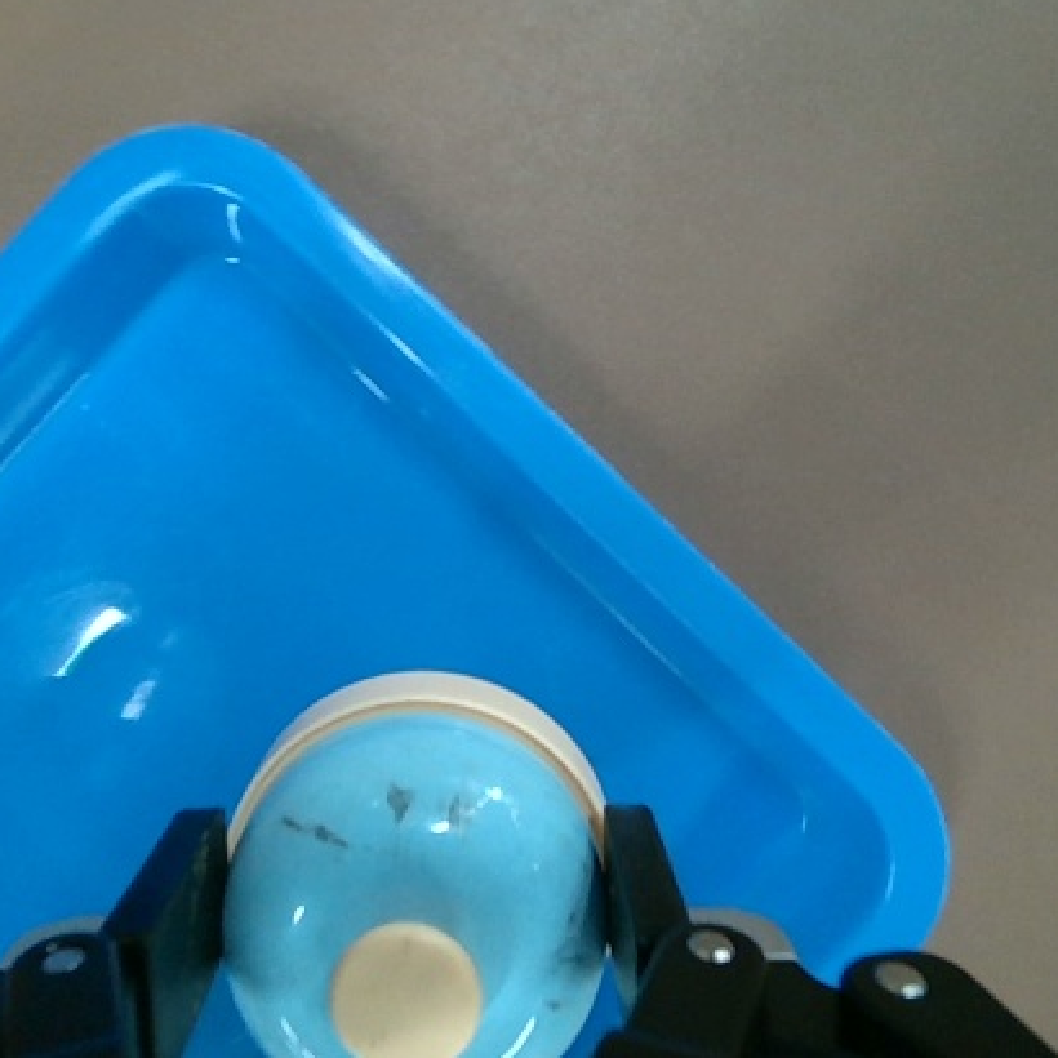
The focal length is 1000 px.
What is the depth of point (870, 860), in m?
0.235
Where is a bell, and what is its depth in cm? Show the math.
Pixel: (409, 896)
Opposite edges: (228, 886), (602, 886)
Apparent span = 602 - 228 = 374 px
True span ≈ 5.3 cm
Depth = focal length · true span / apparent span = 1000 · 5.3 / 374 = 14.2 cm
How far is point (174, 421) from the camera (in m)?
0.253
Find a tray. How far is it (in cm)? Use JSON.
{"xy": [499, 486], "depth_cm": 24.6}
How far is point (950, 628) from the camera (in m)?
0.260
